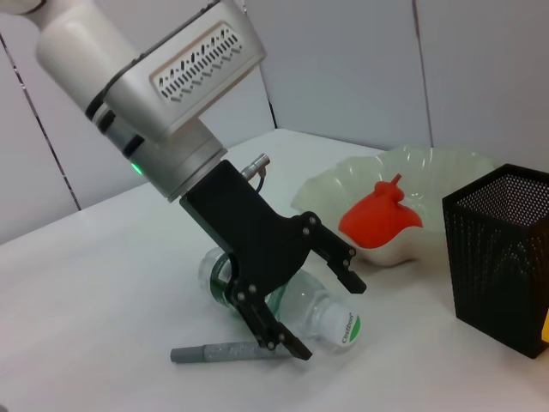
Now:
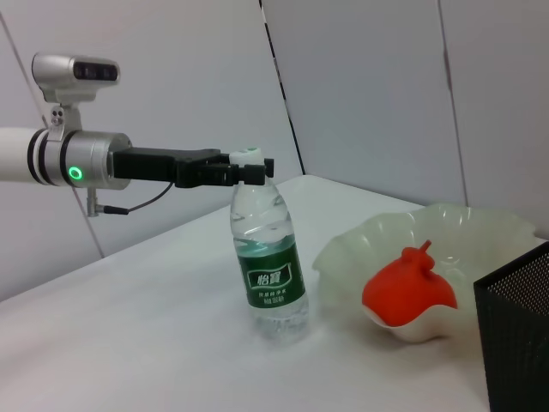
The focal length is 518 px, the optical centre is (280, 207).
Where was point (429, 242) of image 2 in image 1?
[399, 176]
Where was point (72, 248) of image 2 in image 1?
[48, 203]
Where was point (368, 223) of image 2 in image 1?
[341, 165]
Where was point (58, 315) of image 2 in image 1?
[42, 265]
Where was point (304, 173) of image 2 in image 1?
[276, 127]
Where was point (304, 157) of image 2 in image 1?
[276, 112]
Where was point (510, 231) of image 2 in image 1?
[471, 165]
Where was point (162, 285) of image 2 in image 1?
[143, 233]
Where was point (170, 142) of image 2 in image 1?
hidden
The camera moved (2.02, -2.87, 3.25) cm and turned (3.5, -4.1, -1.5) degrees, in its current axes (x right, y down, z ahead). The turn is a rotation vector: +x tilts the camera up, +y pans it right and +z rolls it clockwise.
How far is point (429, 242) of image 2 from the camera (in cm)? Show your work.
In image 1: (399, 176)
Lens distortion: small
With the camera's turn undone = (399, 176) rotated by (-3.5, 4.1, 1.5) degrees = (439, 211)
Shift in y = 211 - 242 = -31 px
Pixels from centre = 211 - 207 = 4 px
Depth = (focal length × move down - pixels from centre × move ahead) / shift = (518 × (-2.87) - 4 × 3.25) / (-31) = (-1486.66 - 13) / (-31) = -1499.66 / (-31) = 48.4 cm
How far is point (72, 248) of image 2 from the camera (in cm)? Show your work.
In image 1: (48, 203)
Lens distortion: small
With the camera's turn undone = (48, 203) rotated by (-3.5, 4.1, 1.5) degrees = (91, 229)
Shift in x = 91 - 72 = 19 px
Pixels from centre = 91 - 280 = -189 px
Depth = (focal length × move right - pixels from centre × move ahead) / shift = (518 × 2.02 - (-189) × 3.25) / 19 = (1046.36 - (-614.25)) / 19 = 1660.61 / 19 = 87.4 cm
